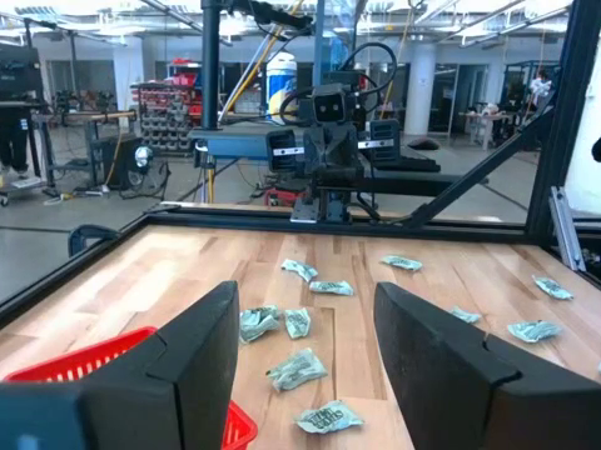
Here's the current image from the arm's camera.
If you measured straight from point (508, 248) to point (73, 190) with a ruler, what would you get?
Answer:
Roughly 3.5 m
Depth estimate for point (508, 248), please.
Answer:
Roughly 0.7 m
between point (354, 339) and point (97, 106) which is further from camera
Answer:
Point (97, 106)
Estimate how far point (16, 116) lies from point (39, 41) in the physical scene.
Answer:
Roughly 0.8 m
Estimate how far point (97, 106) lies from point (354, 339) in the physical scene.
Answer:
Roughly 4.0 m
